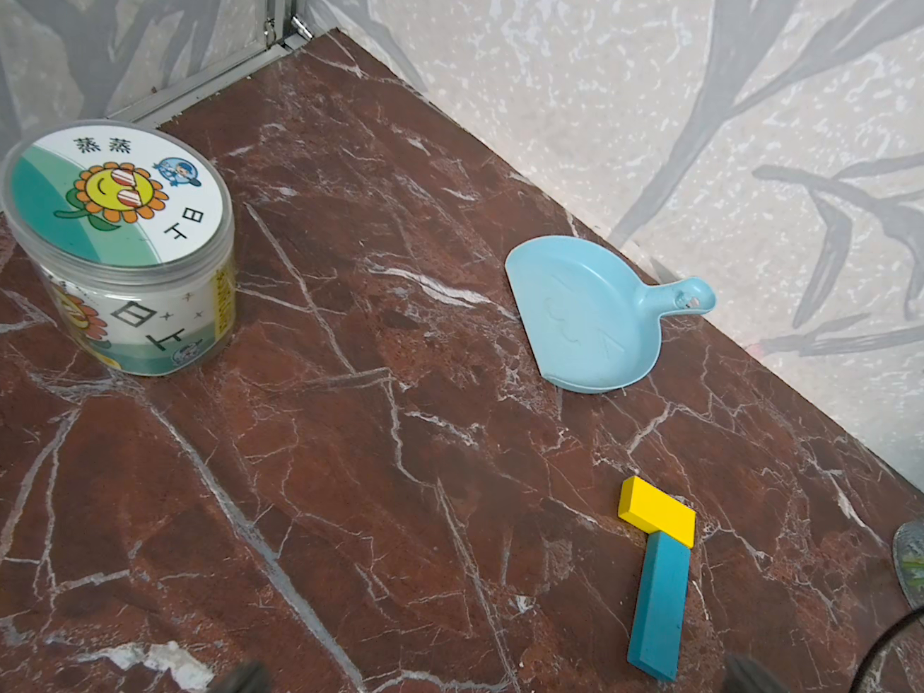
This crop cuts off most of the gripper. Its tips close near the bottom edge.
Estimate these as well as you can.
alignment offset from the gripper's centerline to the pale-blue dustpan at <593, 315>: right by 9.3 cm, then down by 3.5 cm
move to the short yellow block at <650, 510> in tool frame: right by 11.8 cm, then down by 13.5 cm, then forward by 22.8 cm
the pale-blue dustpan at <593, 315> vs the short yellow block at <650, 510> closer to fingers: the short yellow block
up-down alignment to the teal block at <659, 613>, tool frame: down by 17.3 cm
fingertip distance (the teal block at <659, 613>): 26.8 cm
